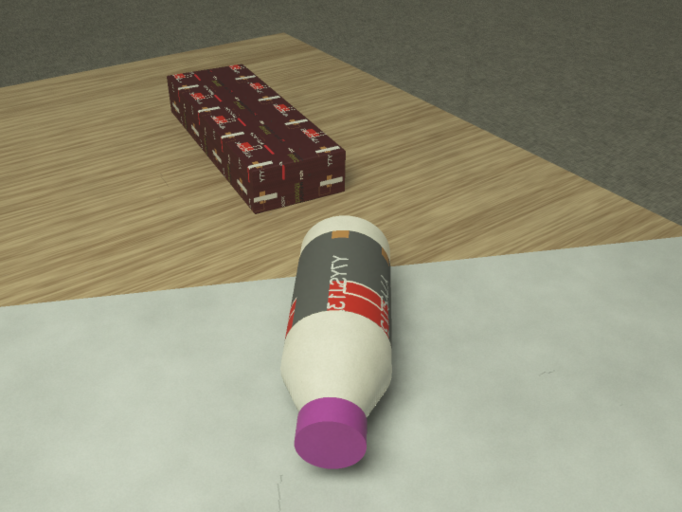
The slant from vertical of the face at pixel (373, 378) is 27 degrees.
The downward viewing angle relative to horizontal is 35 degrees.
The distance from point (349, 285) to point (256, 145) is 19.7 cm.
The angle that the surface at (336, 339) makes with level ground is 25 degrees.
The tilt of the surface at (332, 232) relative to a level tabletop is 16 degrees.
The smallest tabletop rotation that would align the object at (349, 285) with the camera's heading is 2 degrees.
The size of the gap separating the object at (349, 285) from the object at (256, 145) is 9.0 cm.
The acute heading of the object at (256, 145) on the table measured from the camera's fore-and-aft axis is 29 degrees.
